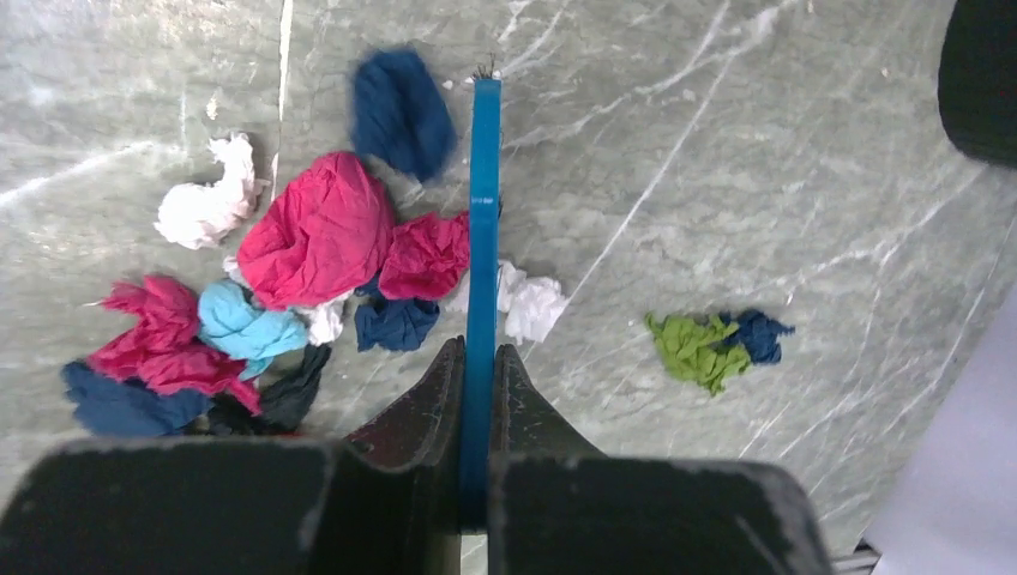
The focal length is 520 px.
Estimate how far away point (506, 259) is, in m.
0.281
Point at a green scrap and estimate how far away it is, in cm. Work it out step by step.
Location: (700, 359)
Edges: (663, 362), (725, 337)
Size in pixels = √((725 - 663)² + (362 - 337)²) = 67 px
True size ≈ 4.5 cm
Depth = focal length × true size / size in pixels = 520 × 4.5 / 67 = 34.9 cm
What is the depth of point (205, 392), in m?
0.223
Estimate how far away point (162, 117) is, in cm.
20.6
